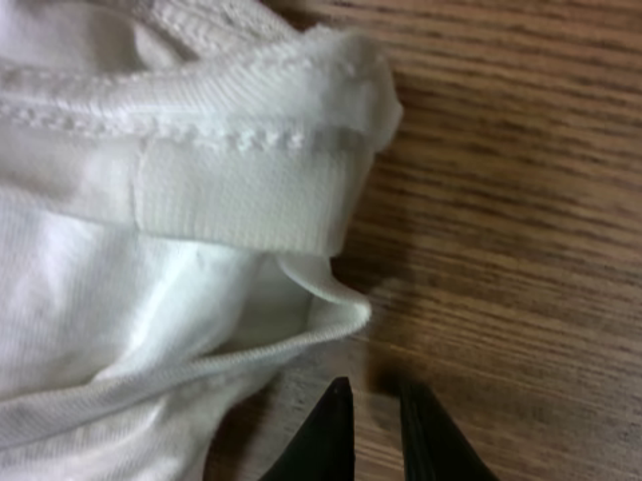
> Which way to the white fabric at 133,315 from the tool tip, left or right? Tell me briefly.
For alignment with the white fabric at 133,315, the direction of travel is left.
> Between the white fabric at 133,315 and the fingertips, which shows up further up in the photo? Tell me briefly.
In the photo, the white fabric at 133,315 appears further up.
